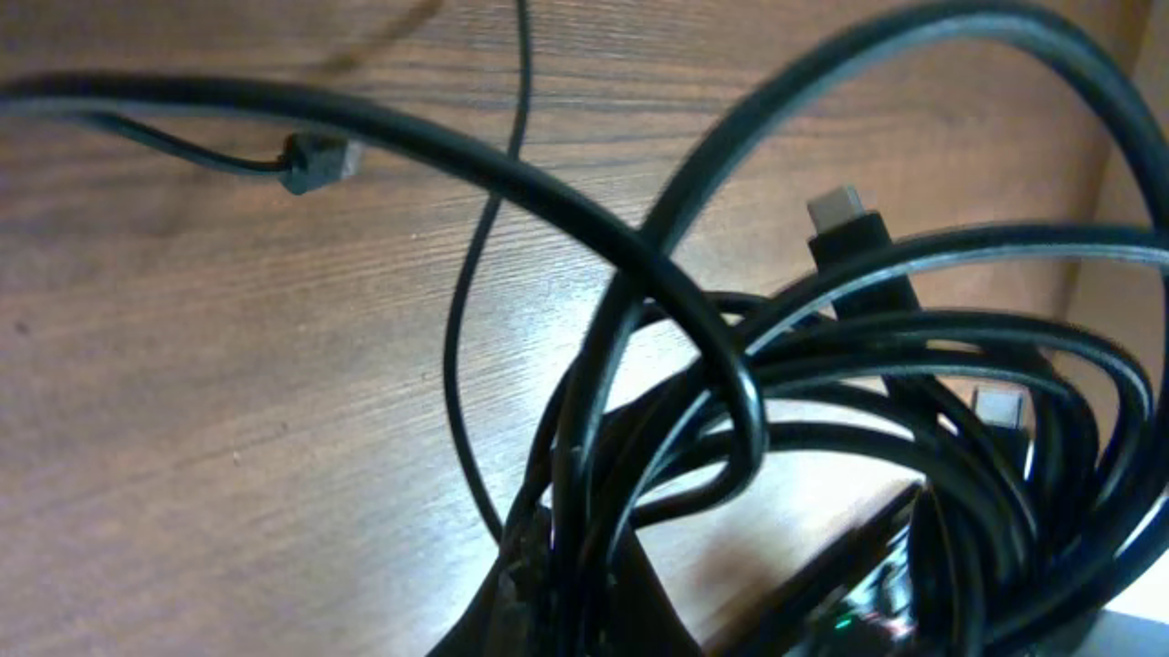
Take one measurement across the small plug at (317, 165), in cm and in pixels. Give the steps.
True size ≈ 1.8 cm
Edge pixels: (288, 162), (357, 169)
Apparent size = √((357 - 288)² + (169 - 162)²) = 69 px
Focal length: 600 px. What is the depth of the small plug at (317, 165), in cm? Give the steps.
Depth = focal length × true size / apparent size = 600 × 1.8 / 69 = 15.7 cm
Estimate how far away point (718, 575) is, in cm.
36.0
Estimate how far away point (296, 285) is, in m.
0.169
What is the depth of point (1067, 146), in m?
0.562
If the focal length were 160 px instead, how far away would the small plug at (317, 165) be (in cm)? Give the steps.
Depth = focal length × true size / apparent size = 160 × 1.8 / 69 = 4.2 cm
